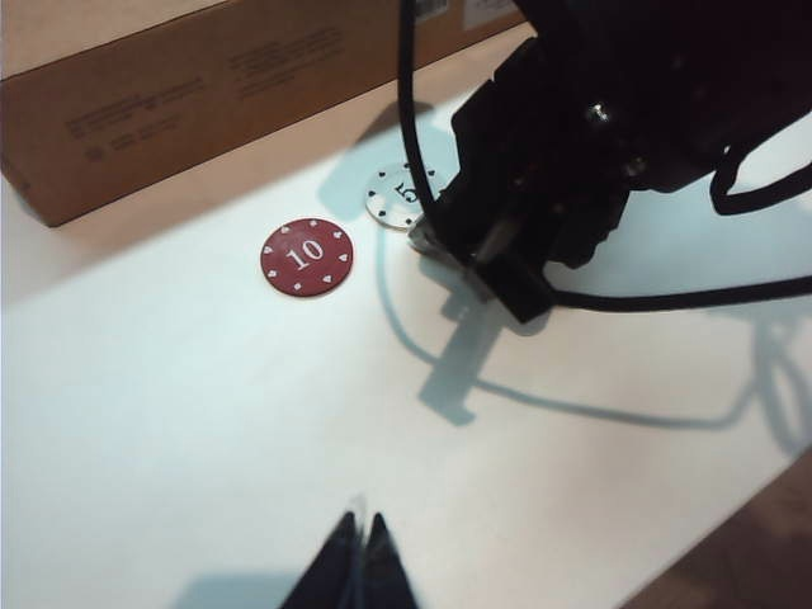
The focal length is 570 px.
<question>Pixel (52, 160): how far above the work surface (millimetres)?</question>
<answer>It's 31 mm up.</answer>
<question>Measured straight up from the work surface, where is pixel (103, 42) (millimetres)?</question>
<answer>It's 66 mm up.</answer>
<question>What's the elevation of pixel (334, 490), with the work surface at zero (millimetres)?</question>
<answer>It's 0 mm up.</answer>
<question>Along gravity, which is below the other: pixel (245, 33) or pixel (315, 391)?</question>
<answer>It's pixel (315, 391).</answer>
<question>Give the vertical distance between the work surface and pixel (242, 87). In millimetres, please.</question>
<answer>It's 29 mm up.</answer>
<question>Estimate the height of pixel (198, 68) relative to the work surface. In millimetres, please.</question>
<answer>It's 44 mm up.</answer>
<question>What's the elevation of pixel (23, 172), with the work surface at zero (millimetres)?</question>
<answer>It's 30 mm up.</answer>
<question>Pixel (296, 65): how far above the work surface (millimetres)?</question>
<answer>Its height is 29 mm.</answer>
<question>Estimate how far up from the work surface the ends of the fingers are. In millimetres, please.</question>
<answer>I'd estimate 102 mm.</answer>
